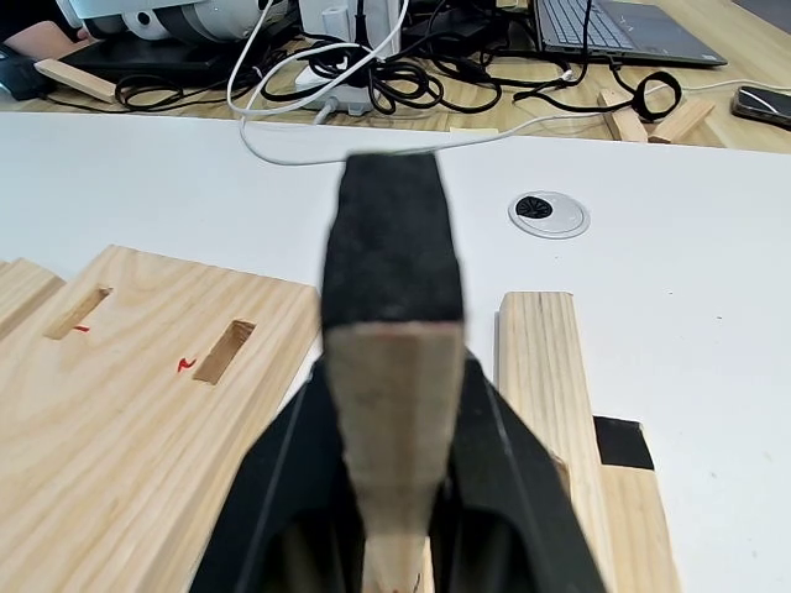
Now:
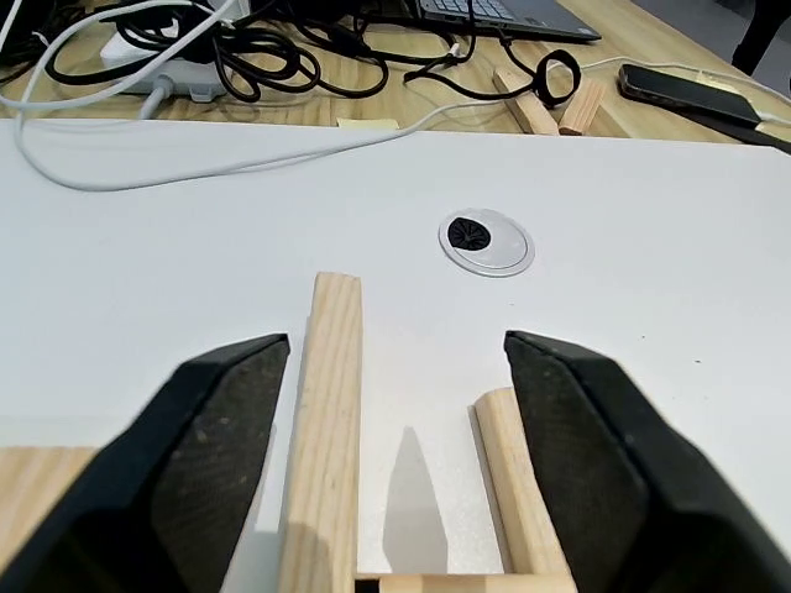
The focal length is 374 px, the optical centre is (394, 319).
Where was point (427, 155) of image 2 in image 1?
[515, 152]
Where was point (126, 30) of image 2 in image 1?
[315, 65]
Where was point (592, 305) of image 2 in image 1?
[630, 266]
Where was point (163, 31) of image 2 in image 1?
[338, 65]
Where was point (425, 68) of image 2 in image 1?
[535, 90]
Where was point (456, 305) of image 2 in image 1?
[509, 252]
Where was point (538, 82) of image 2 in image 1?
[637, 99]
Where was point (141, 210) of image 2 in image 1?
[308, 177]
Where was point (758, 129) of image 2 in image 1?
out of view
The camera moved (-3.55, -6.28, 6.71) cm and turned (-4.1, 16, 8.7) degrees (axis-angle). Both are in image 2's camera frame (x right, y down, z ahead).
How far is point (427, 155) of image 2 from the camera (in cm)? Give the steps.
In image 1: (515, 152)
Lens distortion: small
Without the rotation = (515, 152) rotated by (4.1, -16, -8.7) degrees = (381, 118)
Shift in x = 381 − 427 = -46 px
Pixels from centre = 381 − 394 = -13 px
Depth = (focal length × move right − pixels from centre × move ahead) ÷ shift = (374 × (-3.55) − (-13) × 6.71) ÷ (-46) = (-1327.7 − (-87.23)) ÷ (-46) = -1240.47 ÷ (-46) = 27.0 cm
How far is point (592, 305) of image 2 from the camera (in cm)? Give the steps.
In image 1: (630, 266)
Lens distortion: small
Without the rotation = (630, 266) rotated by (4.1, -16, -8.7) degrees = (495, 222)
Shift in x = 495 − 592 = -97 px
Pixels from centre = 495 − 394 = 101 px
Depth = (focal length × move right − pixels from centre × move ahead) ÷ shift = (374 × (-3.55) − 101 × 6.71) ÷ (-97) = (-1327.7 − 677.71) ÷ (-97) = -2005.41 ÷ (-97) = 20.7 cm
